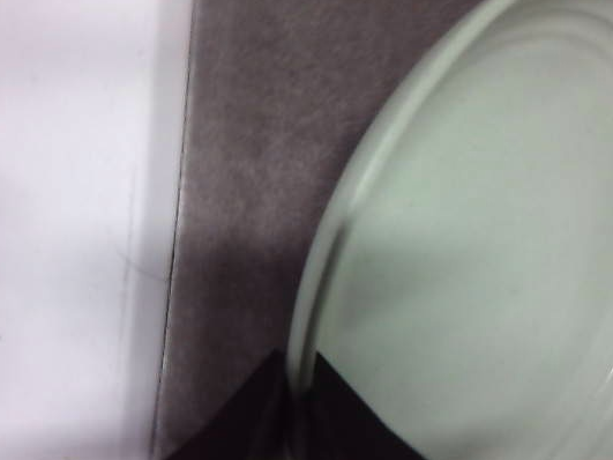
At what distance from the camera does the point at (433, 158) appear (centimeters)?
13.4cm from the camera.
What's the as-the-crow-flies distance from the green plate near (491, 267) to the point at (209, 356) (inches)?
Straight line: 4.2in.
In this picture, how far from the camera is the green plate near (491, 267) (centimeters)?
Roughly 16.0cm.
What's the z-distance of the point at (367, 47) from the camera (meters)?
0.208m or so.
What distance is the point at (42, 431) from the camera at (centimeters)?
Approximately 17.5cm.
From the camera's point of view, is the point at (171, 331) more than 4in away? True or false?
true
